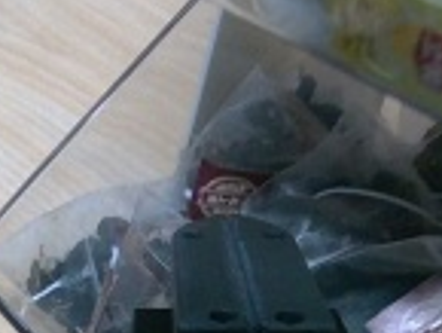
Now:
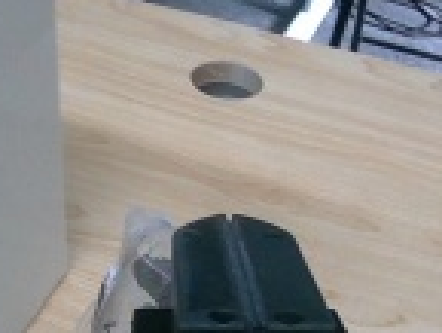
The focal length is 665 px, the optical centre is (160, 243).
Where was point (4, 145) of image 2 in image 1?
out of view
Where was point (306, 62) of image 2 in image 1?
out of view
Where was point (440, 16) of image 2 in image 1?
out of view
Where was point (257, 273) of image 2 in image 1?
on the gripper
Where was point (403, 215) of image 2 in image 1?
out of view
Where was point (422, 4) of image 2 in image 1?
out of view
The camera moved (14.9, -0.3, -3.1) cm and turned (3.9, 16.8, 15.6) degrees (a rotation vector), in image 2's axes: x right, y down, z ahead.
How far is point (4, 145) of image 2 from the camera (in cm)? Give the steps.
Match in image 1: out of view, so can't triangulate
Depth ≈ 22.4 cm
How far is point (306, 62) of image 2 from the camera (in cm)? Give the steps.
Match in image 1: out of view, so can't triangulate
Depth ≈ 48.1 cm
